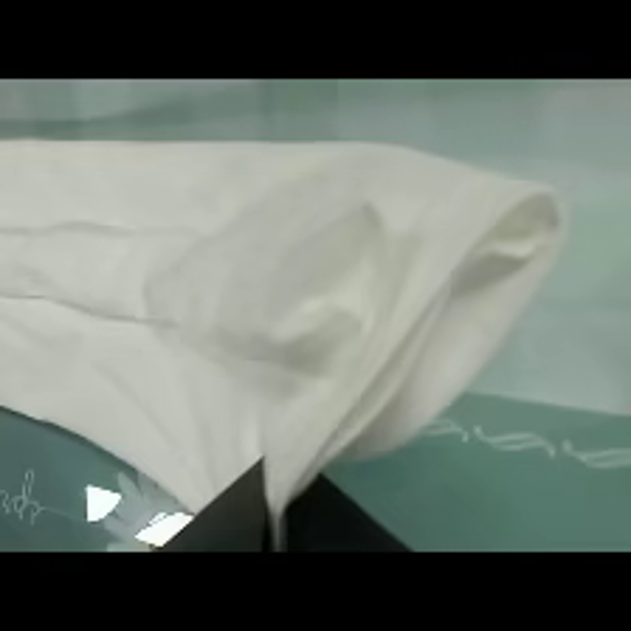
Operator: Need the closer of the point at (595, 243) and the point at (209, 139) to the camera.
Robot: The point at (595, 243).
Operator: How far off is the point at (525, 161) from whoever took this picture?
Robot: The depth is 9.6in.
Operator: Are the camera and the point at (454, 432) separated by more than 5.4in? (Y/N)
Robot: Y
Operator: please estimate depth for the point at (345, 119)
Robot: Approximately 11.0in.
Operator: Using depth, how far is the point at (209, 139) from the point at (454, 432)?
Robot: Roughly 7.2in in a straight line.
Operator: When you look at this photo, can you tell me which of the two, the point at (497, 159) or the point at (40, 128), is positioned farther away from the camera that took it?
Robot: Probably the point at (40, 128).
